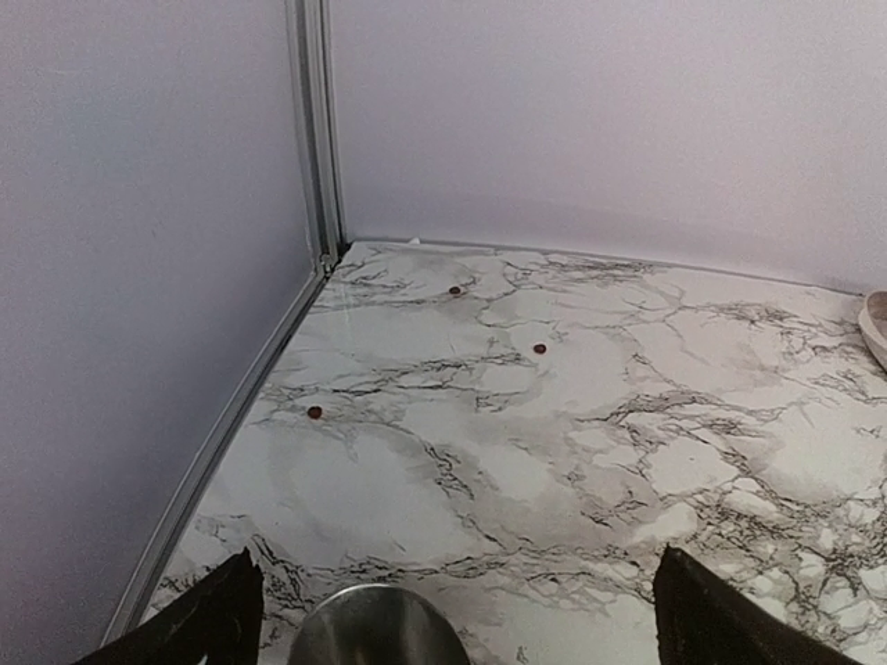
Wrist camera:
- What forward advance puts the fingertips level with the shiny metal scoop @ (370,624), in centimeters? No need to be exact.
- Approximately 4 cm.
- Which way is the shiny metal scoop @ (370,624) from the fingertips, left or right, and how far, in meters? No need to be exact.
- Left by 0.03 m.
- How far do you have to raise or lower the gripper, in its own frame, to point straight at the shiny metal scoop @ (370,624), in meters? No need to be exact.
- Down by 0.09 m.
